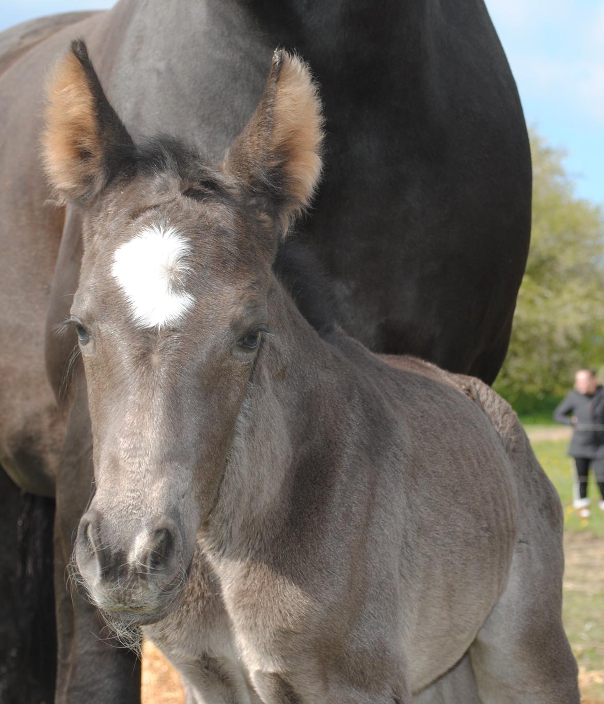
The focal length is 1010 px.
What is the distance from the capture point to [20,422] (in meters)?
4.18

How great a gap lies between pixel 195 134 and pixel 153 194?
3.19 ft

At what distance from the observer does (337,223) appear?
3.57 m

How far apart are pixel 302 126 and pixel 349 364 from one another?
2.47 ft

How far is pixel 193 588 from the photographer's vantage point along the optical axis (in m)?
2.70

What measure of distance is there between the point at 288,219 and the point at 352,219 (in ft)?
2.82

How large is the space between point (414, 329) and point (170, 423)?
1787mm

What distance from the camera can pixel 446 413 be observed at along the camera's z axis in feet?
11.2

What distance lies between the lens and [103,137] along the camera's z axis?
2.59 meters

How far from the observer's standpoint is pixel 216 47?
3.52 metres

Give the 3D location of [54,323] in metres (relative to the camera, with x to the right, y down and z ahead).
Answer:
(-0.87, -0.10, 3.57)

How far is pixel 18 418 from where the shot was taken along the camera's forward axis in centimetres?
419

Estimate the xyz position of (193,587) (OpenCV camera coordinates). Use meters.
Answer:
(-0.29, 0.63, 2.70)

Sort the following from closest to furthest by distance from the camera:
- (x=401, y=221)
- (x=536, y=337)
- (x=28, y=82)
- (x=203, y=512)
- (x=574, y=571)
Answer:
(x=203, y=512) < (x=401, y=221) < (x=28, y=82) < (x=574, y=571) < (x=536, y=337)

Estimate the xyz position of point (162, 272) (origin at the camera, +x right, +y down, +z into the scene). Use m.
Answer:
(-0.31, -0.18, 2.28)

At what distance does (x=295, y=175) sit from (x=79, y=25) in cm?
250

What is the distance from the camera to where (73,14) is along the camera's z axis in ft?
18.4

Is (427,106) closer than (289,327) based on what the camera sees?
No

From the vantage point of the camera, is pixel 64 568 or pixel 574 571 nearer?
pixel 64 568

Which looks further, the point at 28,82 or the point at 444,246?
the point at 28,82

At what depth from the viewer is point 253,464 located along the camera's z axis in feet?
8.58

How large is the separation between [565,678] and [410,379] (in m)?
1.12

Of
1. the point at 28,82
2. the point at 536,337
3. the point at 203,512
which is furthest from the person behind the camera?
the point at 536,337
